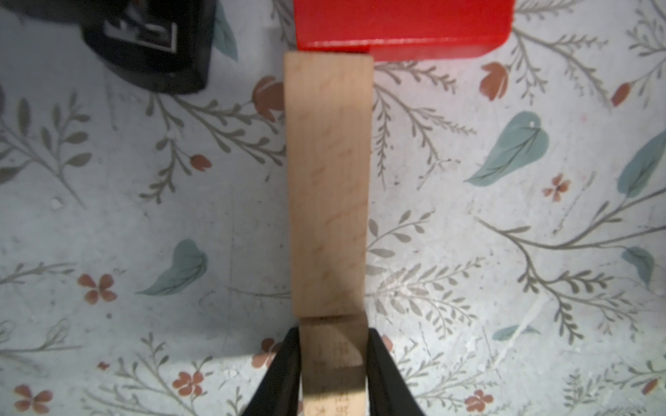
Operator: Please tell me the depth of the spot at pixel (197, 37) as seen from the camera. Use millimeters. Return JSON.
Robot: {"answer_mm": 62}
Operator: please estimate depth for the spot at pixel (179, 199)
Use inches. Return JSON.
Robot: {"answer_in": 3}
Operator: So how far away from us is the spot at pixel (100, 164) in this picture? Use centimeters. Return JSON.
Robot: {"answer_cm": 7}
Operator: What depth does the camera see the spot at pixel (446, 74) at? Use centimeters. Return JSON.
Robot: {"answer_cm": 8}
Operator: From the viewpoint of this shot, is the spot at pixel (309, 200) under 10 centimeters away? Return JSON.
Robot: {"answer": true}
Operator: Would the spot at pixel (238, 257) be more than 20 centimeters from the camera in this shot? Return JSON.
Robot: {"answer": false}
